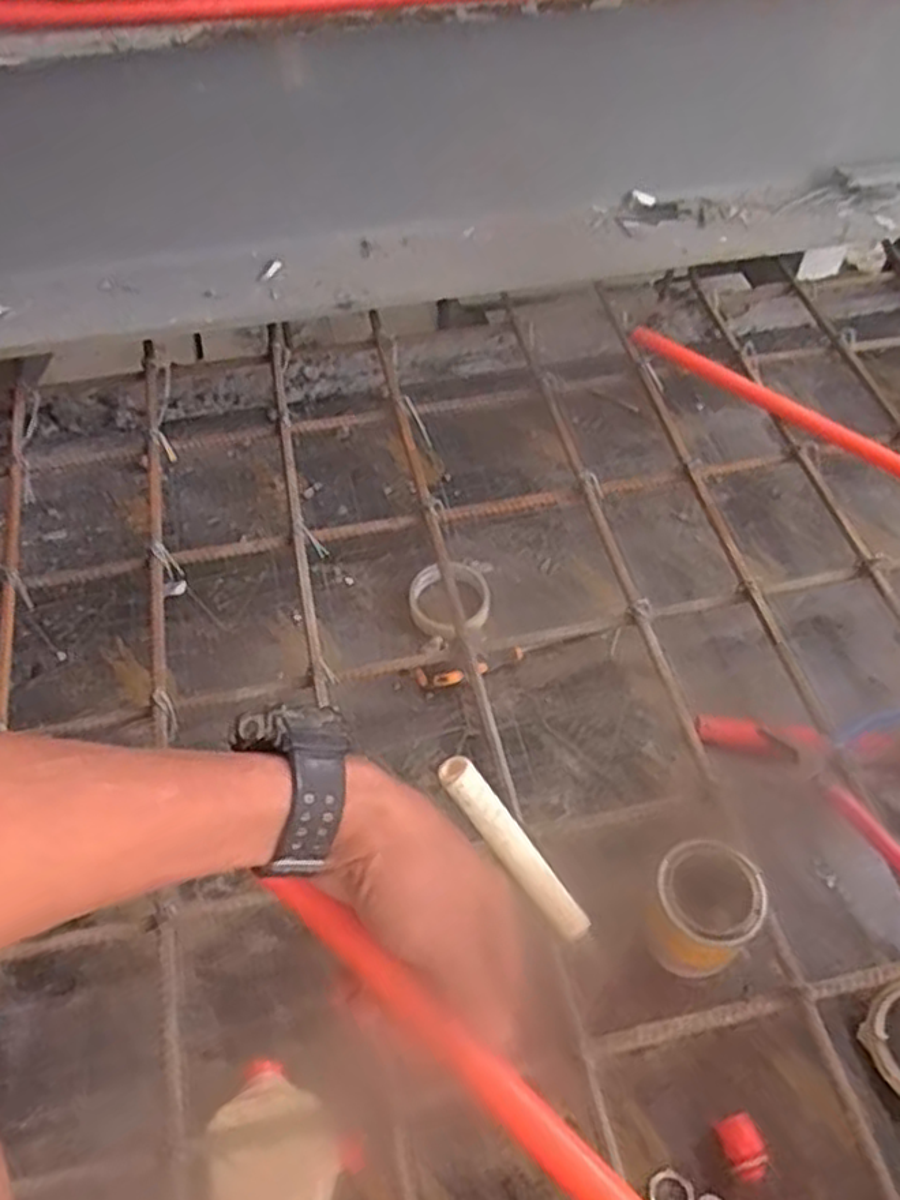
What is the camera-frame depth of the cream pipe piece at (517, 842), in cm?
63.6
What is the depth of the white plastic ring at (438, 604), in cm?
93.1
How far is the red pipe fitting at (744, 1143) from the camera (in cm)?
65.1
